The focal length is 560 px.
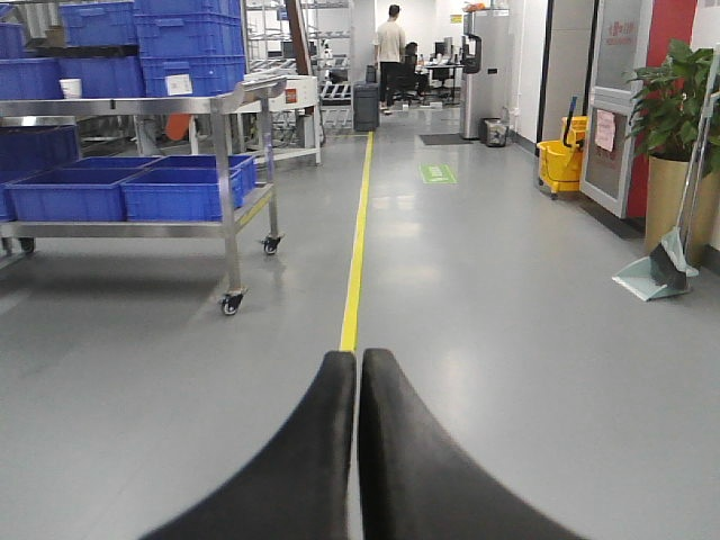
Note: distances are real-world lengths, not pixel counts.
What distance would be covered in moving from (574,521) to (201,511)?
144.2cm

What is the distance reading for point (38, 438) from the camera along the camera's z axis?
5.243ft

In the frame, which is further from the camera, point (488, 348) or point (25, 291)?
point (25, 291)

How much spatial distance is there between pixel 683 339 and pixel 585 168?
5.928 ft

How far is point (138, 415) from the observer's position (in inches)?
66.35

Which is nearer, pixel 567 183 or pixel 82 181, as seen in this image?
pixel 82 181

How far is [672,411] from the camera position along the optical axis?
1.652 metres

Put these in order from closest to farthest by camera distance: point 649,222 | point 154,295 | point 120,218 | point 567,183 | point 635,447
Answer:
point 635,447 < point 120,218 < point 154,295 < point 649,222 < point 567,183

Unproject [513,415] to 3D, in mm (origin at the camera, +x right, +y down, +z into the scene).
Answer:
(451, 480, 1645)

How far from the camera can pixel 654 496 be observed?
1.343 m

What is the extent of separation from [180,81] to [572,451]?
1903 millimetres

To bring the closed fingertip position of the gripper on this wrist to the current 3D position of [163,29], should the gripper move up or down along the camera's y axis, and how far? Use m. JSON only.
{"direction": "up", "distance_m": 0.890}

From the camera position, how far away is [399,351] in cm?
200.1

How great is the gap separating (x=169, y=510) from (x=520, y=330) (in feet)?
4.477

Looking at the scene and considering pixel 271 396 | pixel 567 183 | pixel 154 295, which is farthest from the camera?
pixel 567 183

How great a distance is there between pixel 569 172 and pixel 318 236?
1.814 meters

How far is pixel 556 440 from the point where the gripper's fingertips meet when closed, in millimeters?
1595

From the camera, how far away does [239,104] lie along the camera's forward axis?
2089 mm

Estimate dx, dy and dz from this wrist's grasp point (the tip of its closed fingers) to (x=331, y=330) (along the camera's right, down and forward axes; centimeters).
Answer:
(-11.0, 27.2, 203.6)

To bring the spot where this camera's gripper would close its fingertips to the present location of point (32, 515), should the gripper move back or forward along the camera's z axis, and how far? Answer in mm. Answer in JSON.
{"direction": "forward", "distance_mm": 1207}

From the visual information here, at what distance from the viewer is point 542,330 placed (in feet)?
6.976

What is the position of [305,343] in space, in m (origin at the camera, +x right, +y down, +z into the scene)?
(-0.202, 0.340, 2.069)

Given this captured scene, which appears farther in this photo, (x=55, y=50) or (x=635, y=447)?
(x=55, y=50)

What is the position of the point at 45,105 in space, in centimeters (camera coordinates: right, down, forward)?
(-115.5, -54.3, 206.6)

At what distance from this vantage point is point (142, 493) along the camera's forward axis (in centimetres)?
139.1

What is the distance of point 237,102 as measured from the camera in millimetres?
2086

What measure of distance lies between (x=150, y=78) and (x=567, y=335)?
189.8cm
